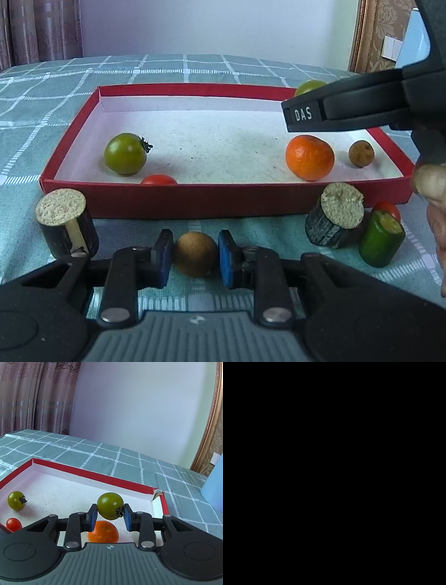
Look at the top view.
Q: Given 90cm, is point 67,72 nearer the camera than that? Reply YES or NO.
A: YES
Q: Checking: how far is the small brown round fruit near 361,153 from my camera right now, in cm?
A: approximately 25.5cm
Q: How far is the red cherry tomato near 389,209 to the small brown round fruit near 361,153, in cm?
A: approximately 8.9cm
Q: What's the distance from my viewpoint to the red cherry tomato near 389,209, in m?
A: approximately 0.183m
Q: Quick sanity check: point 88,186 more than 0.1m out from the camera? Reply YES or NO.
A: YES
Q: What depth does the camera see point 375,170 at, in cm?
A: approximately 26.6cm
